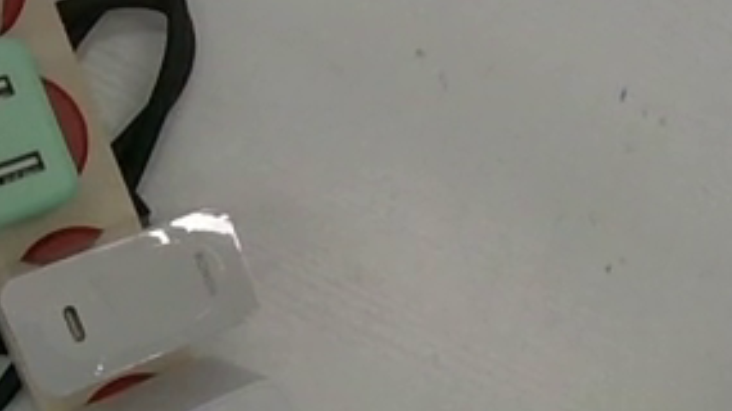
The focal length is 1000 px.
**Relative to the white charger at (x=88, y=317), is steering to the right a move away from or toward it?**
away from

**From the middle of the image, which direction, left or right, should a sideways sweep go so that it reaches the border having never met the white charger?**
right

